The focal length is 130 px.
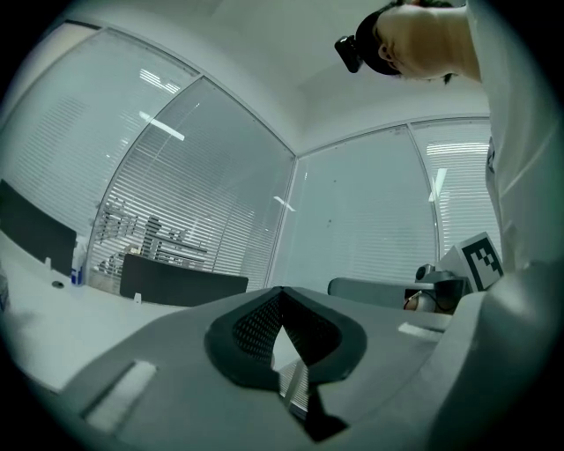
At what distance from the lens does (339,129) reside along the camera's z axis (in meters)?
1.253

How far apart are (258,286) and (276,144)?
1.458 meters

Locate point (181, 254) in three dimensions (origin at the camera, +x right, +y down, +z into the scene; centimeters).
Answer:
(-61.6, 19.0, 68.7)

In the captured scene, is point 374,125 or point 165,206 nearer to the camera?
point 165,206

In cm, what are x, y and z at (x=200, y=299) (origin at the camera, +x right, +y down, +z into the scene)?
(-53.0, 49.6, 71.6)

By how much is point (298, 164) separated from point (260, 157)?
531 millimetres

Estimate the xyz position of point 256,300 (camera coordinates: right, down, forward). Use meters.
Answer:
(-0.018, 0.055, 0.084)

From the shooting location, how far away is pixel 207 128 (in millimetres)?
788

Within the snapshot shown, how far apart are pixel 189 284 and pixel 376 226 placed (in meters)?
1.229

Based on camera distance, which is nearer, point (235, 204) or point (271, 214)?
point (235, 204)

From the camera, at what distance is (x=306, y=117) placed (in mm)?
1792

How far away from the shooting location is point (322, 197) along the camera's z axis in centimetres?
111.3

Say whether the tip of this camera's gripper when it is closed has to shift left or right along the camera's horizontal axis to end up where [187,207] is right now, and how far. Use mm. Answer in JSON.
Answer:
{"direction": "left", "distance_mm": 600}

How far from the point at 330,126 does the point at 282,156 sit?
0.740m

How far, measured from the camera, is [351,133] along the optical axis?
3.573 ft

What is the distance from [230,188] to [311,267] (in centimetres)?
85.7

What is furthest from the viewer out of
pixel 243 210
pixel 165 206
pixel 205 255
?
pixel 243 210

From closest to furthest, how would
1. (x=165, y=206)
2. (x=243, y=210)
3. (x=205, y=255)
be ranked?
1. (x=165, y=206)
2. (x=205, y=255)
3. (x=243, y=210)

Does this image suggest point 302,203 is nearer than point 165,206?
No

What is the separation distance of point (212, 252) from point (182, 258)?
20.1cm

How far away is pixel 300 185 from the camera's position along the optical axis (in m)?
1.345

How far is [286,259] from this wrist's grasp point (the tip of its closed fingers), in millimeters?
1070

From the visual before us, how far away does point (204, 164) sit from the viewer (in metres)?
0.800

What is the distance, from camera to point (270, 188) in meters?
1.242

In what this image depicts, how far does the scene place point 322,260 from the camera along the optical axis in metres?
0.923

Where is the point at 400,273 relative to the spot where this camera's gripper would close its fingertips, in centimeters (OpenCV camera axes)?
(65.3, 22.9, 45.9)

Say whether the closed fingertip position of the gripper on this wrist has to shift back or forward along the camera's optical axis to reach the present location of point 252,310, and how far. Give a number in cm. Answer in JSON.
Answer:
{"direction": "back", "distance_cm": 3.8}
